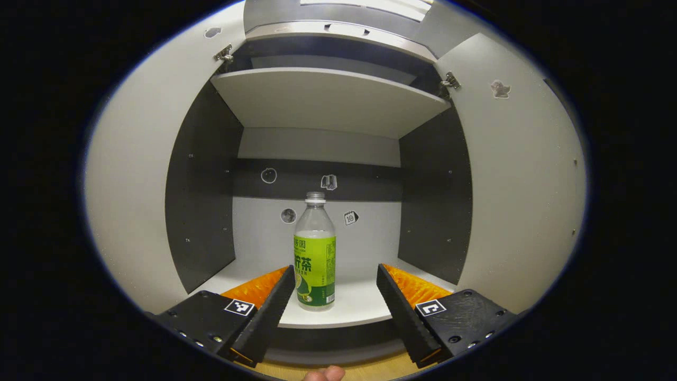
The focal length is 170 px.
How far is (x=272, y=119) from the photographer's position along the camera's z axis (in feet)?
1.187

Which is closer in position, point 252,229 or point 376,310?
point 376,310

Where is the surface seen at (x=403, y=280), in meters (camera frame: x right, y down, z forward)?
(0.053, 0.082, 0.114)

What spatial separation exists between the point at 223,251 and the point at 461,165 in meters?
0.530

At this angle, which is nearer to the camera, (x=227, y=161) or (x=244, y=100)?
(x=244, y=100)

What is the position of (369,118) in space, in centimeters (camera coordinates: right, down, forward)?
(7.5, -20.1, 36.6)

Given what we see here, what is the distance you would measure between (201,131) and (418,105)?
415 millimetres

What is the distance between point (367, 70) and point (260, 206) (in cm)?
48.9

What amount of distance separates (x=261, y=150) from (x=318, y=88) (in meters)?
0.229

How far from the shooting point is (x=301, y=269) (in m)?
0.198

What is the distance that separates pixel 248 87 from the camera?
0.751 ft

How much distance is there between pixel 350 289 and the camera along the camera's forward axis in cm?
28.8

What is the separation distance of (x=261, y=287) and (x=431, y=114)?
1.455ft

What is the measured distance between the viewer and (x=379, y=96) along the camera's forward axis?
0.898 feet

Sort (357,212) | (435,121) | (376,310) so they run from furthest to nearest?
1. (357,212)
2. (435,121)
3. (376,310)

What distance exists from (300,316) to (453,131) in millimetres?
448

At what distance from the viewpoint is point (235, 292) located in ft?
0.276

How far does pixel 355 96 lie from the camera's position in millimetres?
282

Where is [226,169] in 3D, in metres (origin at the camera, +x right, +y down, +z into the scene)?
(-0.256, -0.061, 0.323)

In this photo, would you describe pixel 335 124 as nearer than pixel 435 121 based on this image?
No

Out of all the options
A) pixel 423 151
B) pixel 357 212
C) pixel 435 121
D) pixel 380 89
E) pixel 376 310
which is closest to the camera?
pixel 376 310

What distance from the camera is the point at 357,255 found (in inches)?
16.98

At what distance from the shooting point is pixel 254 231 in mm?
377
